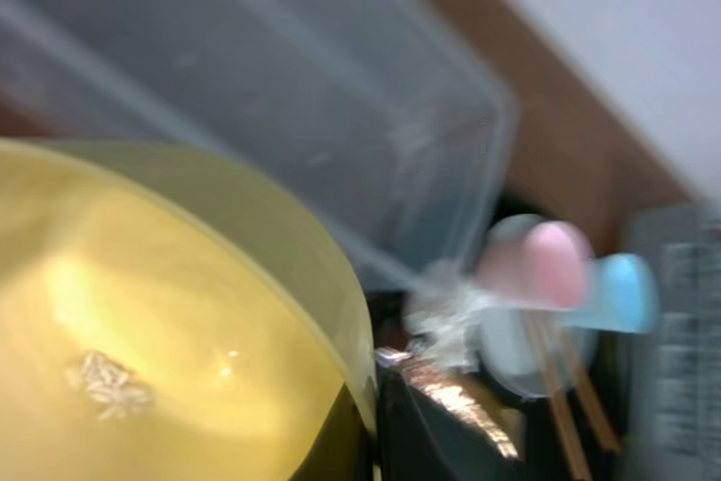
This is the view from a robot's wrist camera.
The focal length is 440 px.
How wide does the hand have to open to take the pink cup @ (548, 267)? 6.6 cm
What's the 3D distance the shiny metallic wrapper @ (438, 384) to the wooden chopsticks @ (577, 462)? 18.2 cm
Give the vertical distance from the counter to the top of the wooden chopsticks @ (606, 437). 3.3 cm
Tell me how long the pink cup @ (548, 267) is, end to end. 10.0 cm
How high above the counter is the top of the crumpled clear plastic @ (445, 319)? 10.6 cm
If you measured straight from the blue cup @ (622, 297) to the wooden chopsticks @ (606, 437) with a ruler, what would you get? 15.8 cm
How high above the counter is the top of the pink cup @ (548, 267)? 9.0 cm
